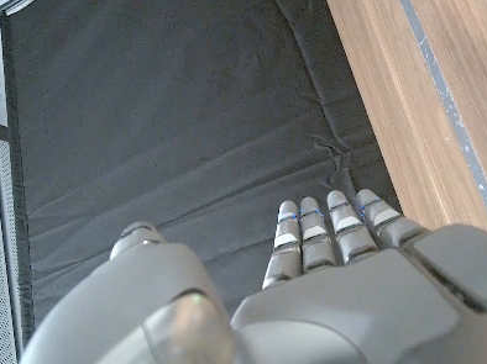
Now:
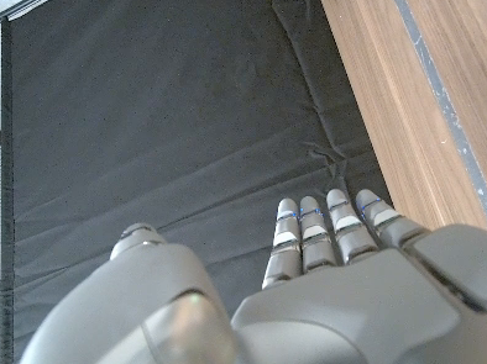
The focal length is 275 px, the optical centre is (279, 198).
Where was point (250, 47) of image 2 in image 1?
[252, 39]
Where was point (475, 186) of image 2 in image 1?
[476, 182]
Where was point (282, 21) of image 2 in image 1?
[284, 12]
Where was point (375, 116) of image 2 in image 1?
[378, 109]
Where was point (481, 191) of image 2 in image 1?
[482, 187]
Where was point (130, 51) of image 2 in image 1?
[132, 45]
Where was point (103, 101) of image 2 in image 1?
[107, 97]
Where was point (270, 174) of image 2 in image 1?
[275, 167]
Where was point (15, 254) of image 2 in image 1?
[30, 249]
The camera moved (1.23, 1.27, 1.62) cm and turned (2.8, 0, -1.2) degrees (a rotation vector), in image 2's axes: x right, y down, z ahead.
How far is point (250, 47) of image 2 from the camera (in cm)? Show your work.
Match in image 1: (252, 39)
Lens distortion: small, but non-square pixels can throw off triangulation
Depth ≈ 63.1 cm
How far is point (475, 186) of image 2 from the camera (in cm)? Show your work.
Match in image 1: (476, 182)
Lens distortion: small
Without the rotation = (476, 182) rotated by (-2.8, 0, 1.2) degrees = (476, 200)
Disparity in y = 200 - 186 = 14 px
Pixels from centre = 200 - 198 = 2 px
Depth = (focal length × move down - pixels from centre × move ahead) / disparity = (275 × 1.27 - 2 × 1.62) / 14 = (349.25 - 3.24) / 14 = 346.01 / 14 = 24.7 cm
